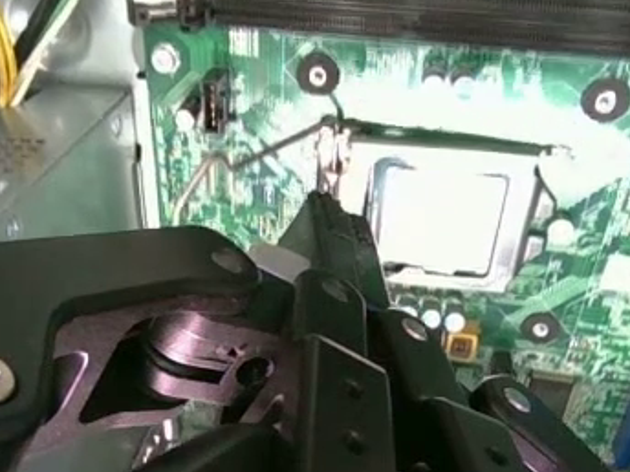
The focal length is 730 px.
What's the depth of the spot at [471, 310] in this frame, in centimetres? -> 23.2
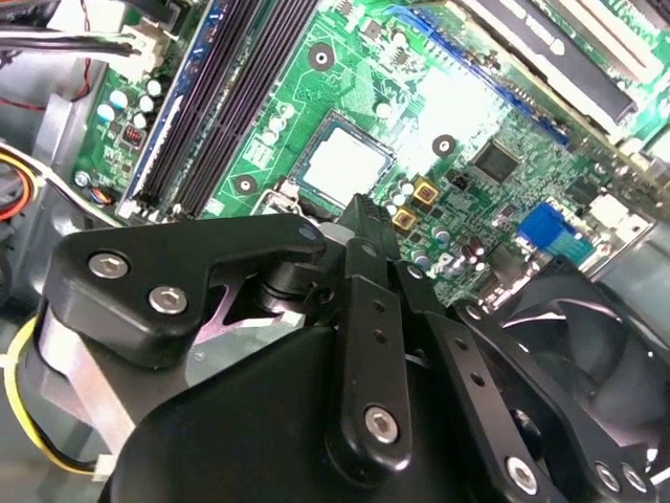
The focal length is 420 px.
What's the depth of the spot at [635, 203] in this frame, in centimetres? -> 20.2
